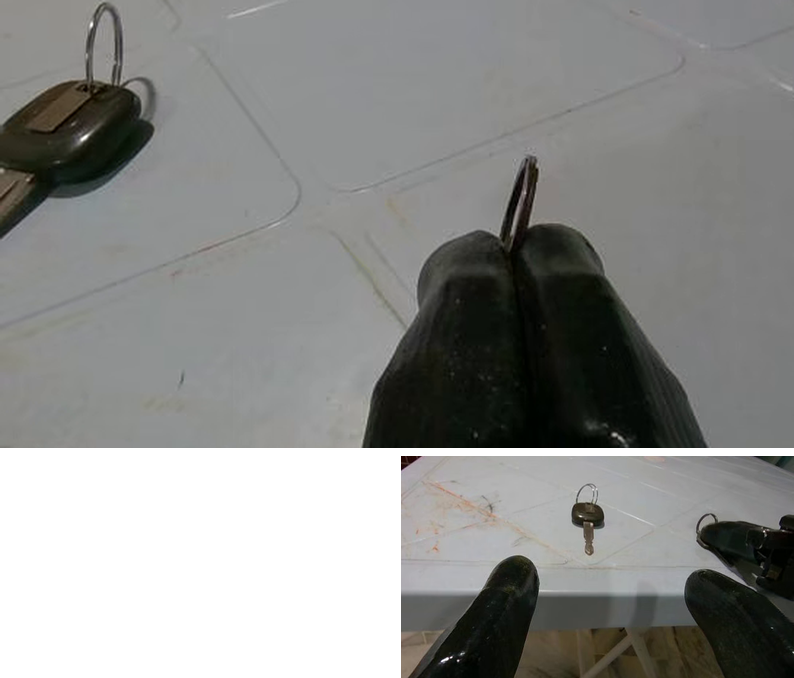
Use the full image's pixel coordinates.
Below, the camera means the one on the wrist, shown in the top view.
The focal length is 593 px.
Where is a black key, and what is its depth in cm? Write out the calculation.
Location: (67, 129)
Edges: (32, 100), (111, 164)
Size in pixels = sqrt((111 - 32)^2 + (164 - 100)^2) = 102 px
Physical size: about 2.8 cm
Distance from the camera = focal length * physical size / size in pixels = 593 * 2.8 / 102 = 16.3 cm
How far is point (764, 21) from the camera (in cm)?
17.6
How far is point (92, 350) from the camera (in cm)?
11.9
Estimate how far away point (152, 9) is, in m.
0.232
